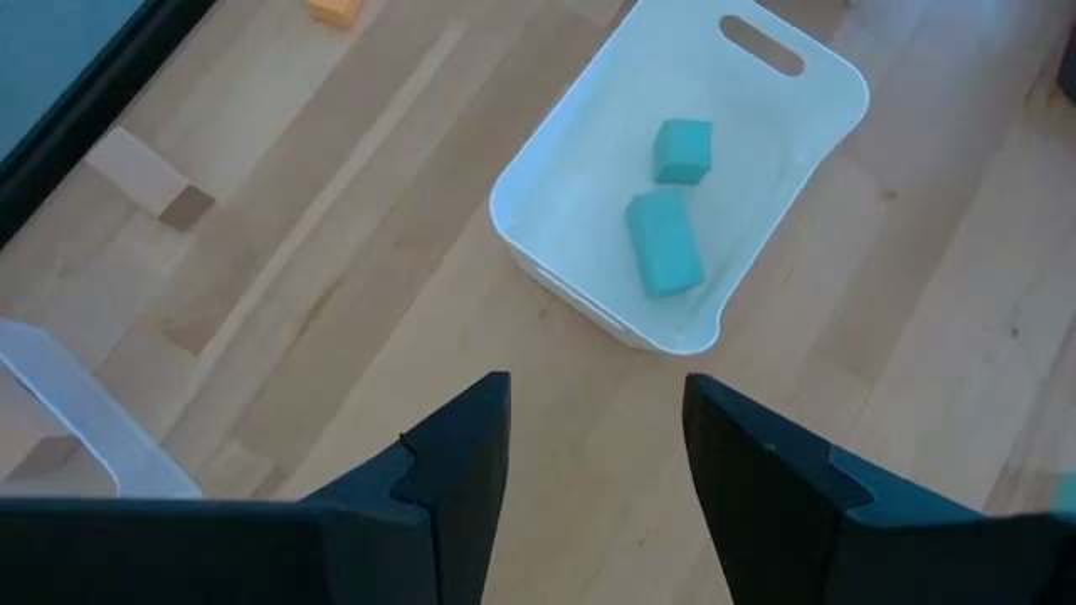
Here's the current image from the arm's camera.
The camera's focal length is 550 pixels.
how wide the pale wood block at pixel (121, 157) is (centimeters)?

2.9 centimeters.

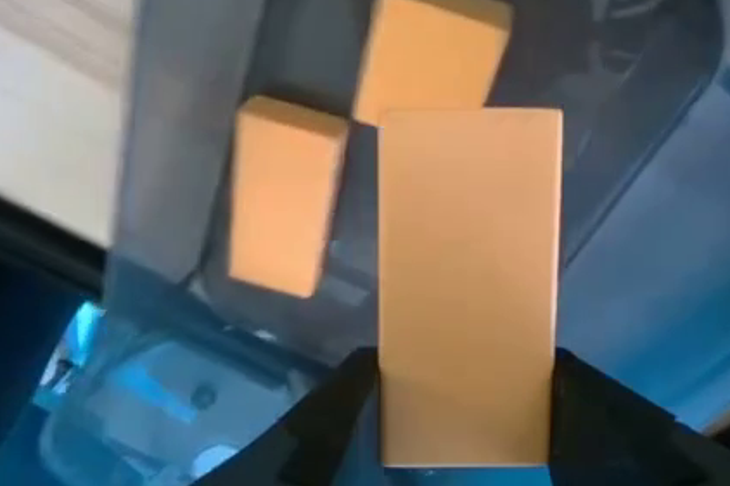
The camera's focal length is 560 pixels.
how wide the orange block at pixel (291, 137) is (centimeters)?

3.4 centimeters.

